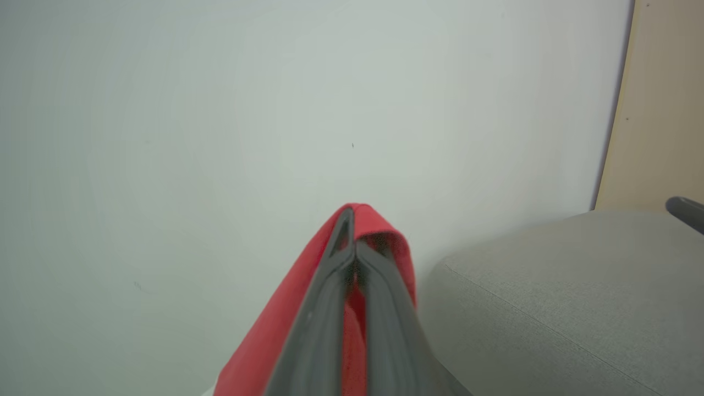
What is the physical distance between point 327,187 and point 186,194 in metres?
0.25

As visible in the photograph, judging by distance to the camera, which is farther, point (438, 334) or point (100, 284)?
point (438, 334)

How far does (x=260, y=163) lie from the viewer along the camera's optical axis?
0.47 m

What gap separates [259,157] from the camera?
1.533 feet

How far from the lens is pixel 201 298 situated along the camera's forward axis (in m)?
0.47

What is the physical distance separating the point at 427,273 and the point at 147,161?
27.17 inches

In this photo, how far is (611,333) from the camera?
404mm

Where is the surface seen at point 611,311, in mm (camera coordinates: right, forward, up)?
(452, 447, -176)

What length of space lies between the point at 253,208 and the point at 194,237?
0.350 ft

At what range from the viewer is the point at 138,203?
1.301ft

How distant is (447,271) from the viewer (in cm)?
61.4

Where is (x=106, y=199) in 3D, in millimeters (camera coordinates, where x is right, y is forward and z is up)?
(-356, 376, 16)

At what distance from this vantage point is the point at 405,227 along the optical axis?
0.68 m

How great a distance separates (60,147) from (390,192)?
0.57 meters

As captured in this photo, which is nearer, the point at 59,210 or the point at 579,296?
the point at 59,210

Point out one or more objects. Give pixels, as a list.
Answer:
- white wall (219,110)

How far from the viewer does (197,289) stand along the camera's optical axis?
46.5cm
